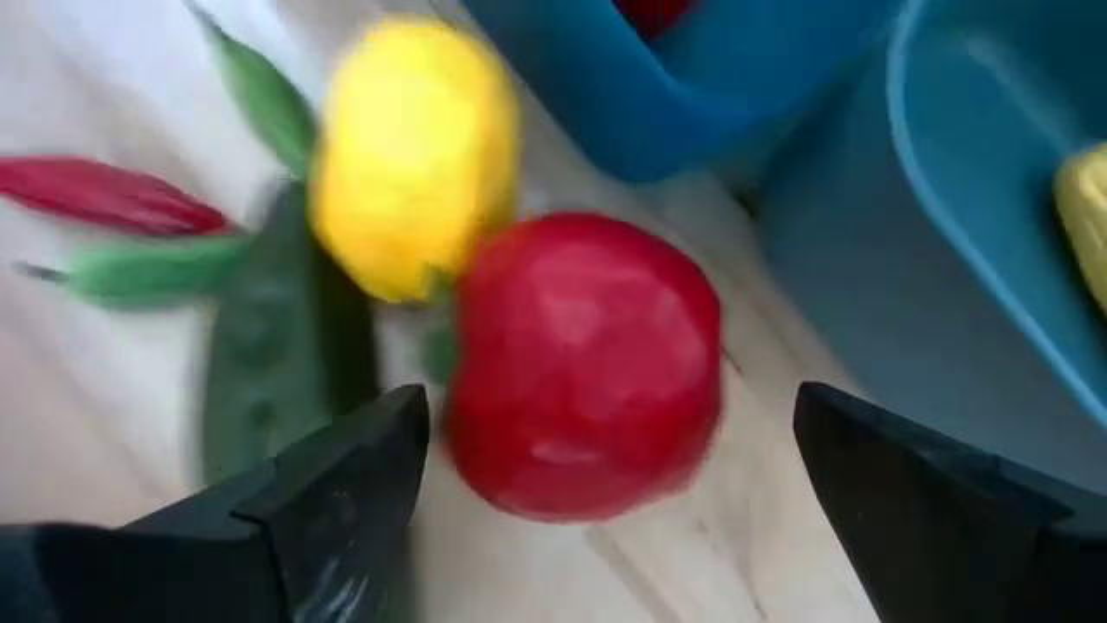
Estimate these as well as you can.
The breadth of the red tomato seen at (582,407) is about 5 cm.
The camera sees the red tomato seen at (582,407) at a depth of 10 cm.
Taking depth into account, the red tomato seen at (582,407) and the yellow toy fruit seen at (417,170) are 6 cm apart.
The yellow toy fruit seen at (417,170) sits 12 cm from the camera.
